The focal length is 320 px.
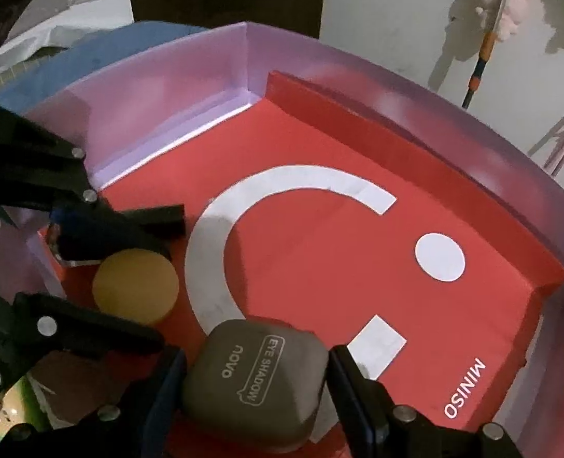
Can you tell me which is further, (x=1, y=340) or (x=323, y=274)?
(x=323, y=274)

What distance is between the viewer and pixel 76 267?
0.15 meters

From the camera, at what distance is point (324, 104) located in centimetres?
21.2

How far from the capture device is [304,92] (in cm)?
21.8

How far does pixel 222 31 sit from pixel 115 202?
5.83 inches

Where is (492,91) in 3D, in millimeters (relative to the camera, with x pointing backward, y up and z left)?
(-845, 494, -724)

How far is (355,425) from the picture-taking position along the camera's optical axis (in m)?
0.07

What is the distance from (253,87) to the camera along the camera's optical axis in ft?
0.84

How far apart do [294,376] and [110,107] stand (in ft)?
0.64

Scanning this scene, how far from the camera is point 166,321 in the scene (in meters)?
0.14

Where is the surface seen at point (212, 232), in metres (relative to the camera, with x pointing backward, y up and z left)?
(-0.168, -0.002, 0.037)

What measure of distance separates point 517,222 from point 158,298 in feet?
0.64

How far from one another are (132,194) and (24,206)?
0.08 metres

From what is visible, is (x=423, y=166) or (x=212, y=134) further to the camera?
(x=212, y=134)

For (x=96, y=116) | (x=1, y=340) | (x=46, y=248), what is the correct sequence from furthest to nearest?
(x=96, y=116) → (x=46, y=248) → (x=1, y=340)

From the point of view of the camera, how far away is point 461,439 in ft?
0.21

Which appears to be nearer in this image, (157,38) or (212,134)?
(212,134)

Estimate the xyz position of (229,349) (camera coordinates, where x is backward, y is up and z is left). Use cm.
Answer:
(-10.7, -4.3, 1.8)

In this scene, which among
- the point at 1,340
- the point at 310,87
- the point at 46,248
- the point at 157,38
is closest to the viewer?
the point at 1,340

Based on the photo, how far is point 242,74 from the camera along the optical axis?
0.25 m

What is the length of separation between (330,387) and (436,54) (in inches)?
47.69

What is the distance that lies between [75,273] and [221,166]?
111 mm

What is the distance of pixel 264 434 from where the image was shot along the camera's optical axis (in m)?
0.09
